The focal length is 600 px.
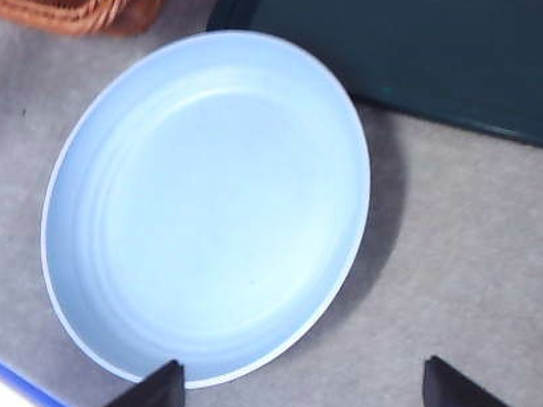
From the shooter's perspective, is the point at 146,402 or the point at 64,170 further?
the point at 64,170

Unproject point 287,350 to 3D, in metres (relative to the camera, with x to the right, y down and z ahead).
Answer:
(0.008, 0.076, 0.305)

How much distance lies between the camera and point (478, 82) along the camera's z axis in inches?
11.85

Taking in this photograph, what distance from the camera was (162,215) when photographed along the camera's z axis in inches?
14.25

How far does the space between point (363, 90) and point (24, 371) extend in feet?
0.861

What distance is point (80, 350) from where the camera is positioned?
0.359 metres

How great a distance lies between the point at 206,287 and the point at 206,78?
125mm

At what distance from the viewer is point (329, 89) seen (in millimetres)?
313

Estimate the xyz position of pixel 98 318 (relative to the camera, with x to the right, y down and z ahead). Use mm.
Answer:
(-97, 66, 342)

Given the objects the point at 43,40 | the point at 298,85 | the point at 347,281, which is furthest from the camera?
the point at 43,40

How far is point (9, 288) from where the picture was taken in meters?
0.396

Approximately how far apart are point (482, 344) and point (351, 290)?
6.8 centimetres

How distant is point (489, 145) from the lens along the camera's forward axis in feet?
0.960

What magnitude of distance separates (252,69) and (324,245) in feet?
0.372

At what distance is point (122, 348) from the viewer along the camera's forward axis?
1.071 ft

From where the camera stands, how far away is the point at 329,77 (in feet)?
1.018

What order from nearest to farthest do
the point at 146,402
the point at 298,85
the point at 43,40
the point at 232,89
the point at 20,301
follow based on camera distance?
the point at 146,402 → the point at 298,85 → the point at 232,89 → the point at 20,301 → the point at 43,40

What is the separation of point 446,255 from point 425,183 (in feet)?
0.128

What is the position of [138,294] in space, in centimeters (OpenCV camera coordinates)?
(-7.7, 5.3, 35.0)

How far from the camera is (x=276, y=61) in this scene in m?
0.336

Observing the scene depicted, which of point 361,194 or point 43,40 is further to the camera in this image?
point 43,40

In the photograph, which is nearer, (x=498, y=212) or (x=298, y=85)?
(x=498, y=212)

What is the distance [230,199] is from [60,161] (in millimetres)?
105
